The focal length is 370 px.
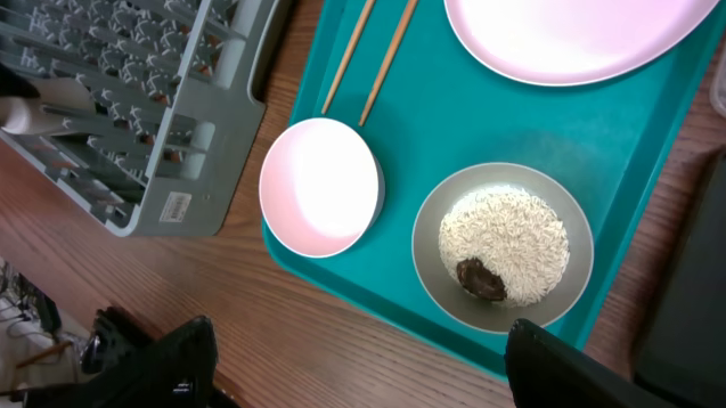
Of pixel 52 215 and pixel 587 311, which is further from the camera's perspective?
pixel 52 215

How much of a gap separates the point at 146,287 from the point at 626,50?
565mm

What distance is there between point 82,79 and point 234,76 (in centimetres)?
24.2

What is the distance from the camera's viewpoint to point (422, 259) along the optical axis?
0.287 metres

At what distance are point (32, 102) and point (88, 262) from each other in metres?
0.239

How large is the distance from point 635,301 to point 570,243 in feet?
0.201

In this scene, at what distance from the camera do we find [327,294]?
37.0 centimetres

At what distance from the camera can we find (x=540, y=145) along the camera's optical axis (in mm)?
287

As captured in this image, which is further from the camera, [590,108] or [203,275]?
[203,275]

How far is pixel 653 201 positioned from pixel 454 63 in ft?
0.595

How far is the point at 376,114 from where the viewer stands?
0.344 metres

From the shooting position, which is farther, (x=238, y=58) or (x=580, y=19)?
(x=238, y=58)

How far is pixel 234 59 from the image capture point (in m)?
0.343

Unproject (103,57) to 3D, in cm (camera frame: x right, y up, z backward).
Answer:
(-33.3, 18.8, -46.5)

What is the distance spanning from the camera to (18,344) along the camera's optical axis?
1.998 m

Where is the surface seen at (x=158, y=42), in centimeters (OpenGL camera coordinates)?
(-25.1, 19.9, -44.8)

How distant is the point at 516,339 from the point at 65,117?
538 millimetres

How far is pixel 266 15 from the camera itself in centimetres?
35.0

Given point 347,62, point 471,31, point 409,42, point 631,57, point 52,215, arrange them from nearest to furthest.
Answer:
point 631,57
point 471,31
point 409,42
point 347,62
point 52,215

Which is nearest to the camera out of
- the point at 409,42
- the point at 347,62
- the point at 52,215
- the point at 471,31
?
the point at 471,31

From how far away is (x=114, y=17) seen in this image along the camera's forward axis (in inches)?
18.30

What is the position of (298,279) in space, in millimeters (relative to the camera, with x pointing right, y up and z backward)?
(-68, -79, -385)

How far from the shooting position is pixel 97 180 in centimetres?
41.2
